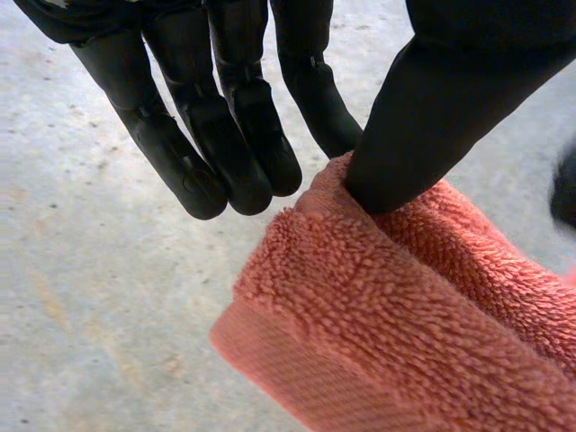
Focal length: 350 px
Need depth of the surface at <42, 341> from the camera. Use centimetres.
about 52.9 centimetres
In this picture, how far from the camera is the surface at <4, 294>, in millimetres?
about 541 millimetres
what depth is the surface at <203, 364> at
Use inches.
about 22.0 inches
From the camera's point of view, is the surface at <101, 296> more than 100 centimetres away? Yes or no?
no
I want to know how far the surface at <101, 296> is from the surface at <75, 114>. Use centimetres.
about 34.5 centimetres
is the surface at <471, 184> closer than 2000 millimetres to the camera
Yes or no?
yes
